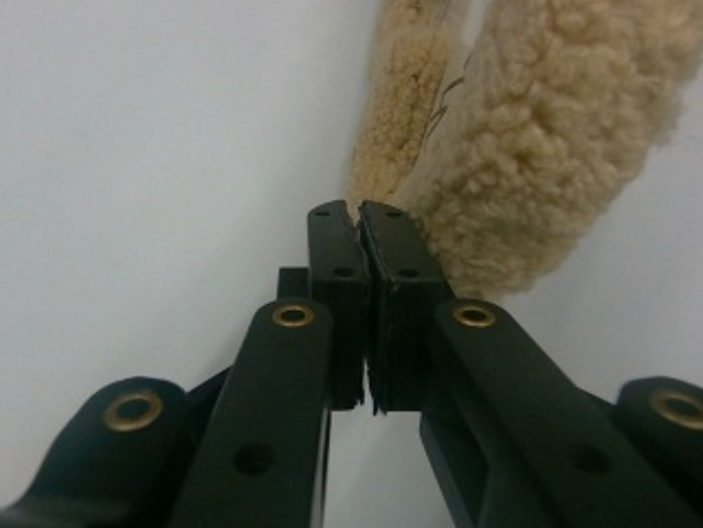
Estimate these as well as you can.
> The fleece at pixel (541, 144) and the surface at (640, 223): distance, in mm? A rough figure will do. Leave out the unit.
118
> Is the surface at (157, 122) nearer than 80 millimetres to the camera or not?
No.
